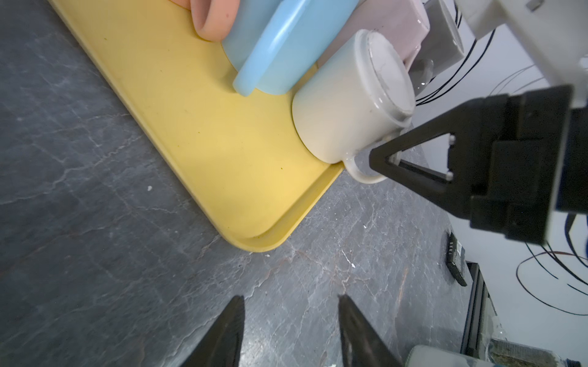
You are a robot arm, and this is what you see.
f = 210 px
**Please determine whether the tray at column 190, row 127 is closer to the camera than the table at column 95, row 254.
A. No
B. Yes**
A

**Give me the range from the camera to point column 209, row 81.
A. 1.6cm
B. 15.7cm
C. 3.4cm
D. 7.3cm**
B

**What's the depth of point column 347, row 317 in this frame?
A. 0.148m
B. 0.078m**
B

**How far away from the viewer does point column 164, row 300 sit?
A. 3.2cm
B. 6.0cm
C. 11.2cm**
C

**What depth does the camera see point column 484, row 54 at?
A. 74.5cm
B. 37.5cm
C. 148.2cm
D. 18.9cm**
B

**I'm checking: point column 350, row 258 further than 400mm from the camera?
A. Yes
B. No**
B

